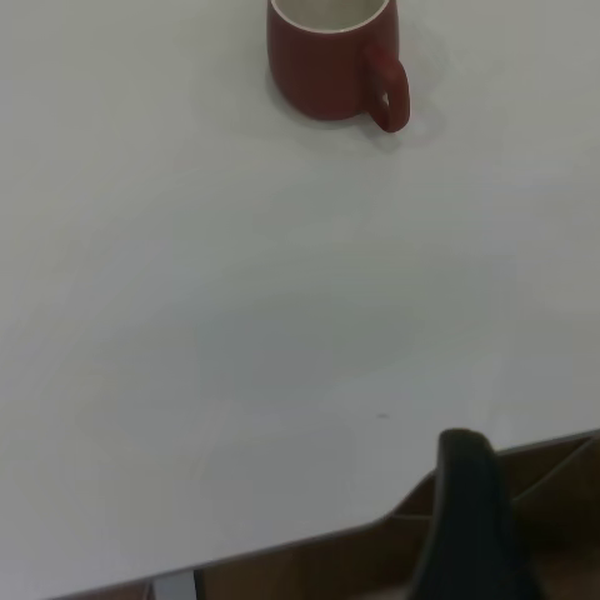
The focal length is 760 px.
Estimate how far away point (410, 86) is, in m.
0.57
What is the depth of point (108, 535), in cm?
44.1
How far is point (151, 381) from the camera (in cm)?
47.7
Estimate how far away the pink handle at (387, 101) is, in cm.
52.5
